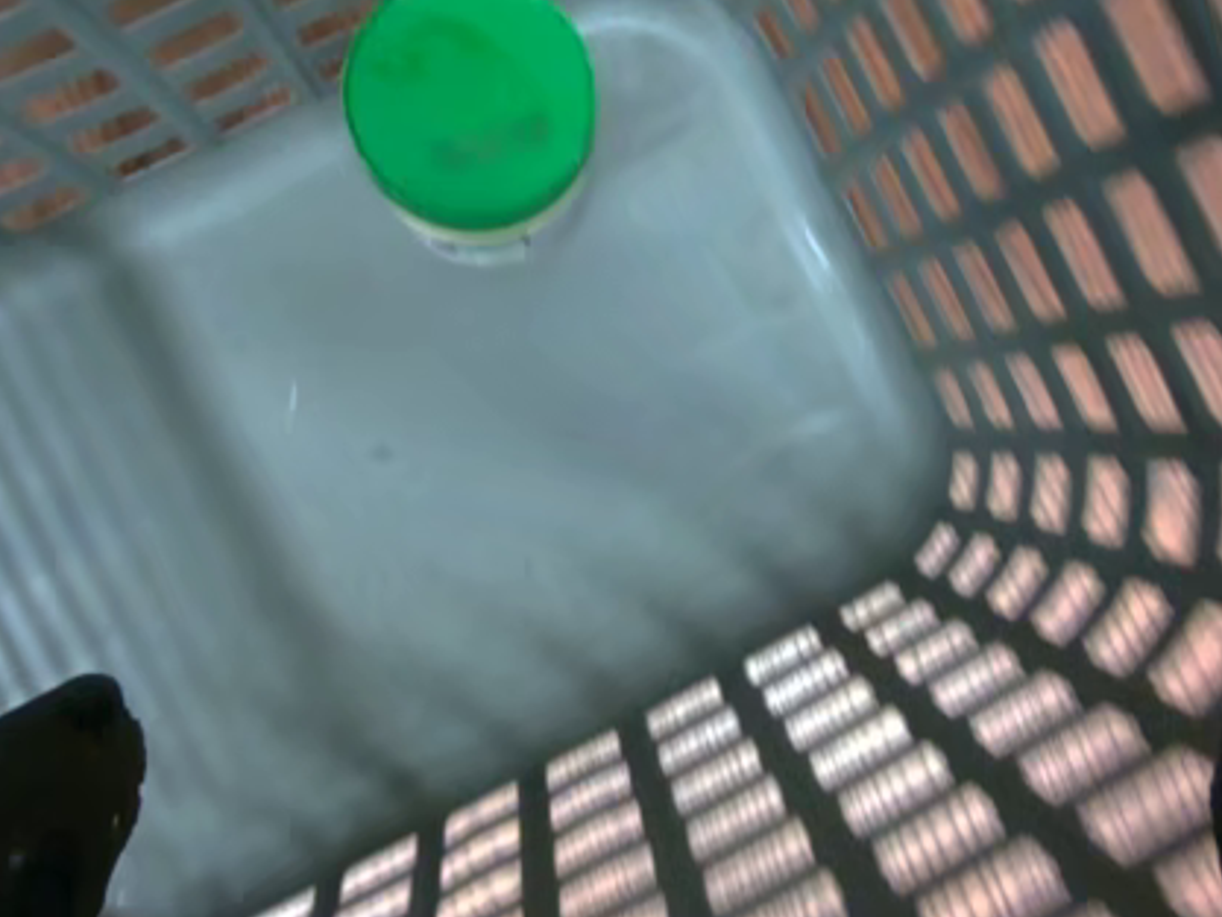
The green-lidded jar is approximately 70 millimetres in width.
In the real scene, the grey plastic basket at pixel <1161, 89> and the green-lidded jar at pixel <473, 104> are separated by 156 millimetres, point to point.
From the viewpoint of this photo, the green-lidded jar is 243 millimetres away.
